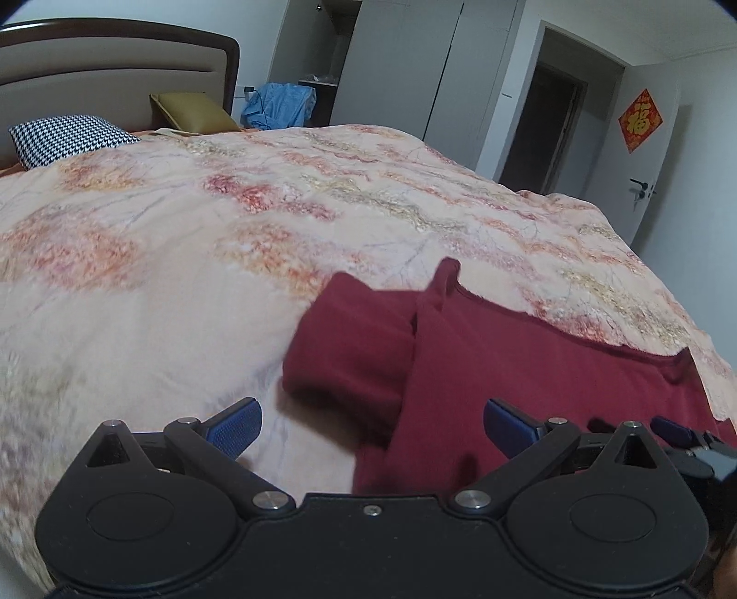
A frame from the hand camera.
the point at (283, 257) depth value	33.3cm
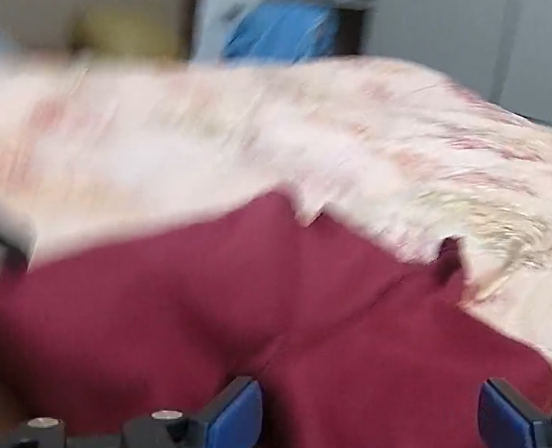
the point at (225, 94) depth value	120.6cm
